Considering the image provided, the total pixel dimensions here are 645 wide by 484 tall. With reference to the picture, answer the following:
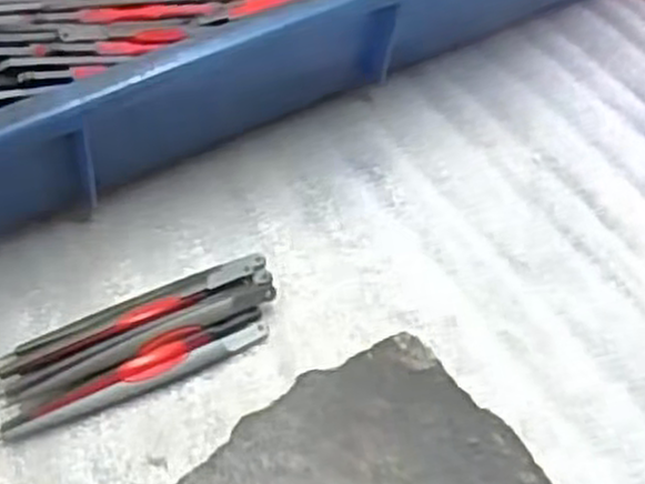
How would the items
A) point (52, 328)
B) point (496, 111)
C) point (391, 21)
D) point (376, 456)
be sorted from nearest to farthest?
point (376, 456)
point (52, 328)
point (391, 21)
point (496, 111)

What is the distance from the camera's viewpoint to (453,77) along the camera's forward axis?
432 millimetres

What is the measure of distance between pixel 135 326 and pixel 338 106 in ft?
0.511

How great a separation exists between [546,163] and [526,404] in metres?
0.119

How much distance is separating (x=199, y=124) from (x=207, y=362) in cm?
10.5

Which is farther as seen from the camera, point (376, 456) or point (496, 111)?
point (496, 111)

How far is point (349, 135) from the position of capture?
402 millimetres

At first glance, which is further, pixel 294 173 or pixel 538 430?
pixel 294 173

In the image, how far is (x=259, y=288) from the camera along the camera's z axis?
344mm

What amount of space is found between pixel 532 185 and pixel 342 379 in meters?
0.166

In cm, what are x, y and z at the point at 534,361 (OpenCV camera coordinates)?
(8.0, 4.4, 34.6)

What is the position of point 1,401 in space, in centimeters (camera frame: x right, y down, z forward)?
(-11.8, 5.8, 31.0)

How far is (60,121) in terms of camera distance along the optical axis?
0.970 feet

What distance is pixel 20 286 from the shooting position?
0.338 m

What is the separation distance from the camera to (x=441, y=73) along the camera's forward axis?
1.422 ft

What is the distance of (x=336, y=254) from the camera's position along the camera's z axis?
36.3cm

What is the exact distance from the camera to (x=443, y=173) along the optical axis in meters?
0.396

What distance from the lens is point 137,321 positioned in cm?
32.7

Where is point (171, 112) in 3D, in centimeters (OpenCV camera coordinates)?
(-6.3, -5.4, 34.5)

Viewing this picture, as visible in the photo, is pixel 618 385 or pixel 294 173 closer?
pixel 618 385

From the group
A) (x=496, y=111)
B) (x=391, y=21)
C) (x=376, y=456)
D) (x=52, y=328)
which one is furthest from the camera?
(x=496, y=111)

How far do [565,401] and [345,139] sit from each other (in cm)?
14.7

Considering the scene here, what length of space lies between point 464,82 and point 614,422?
176 mm
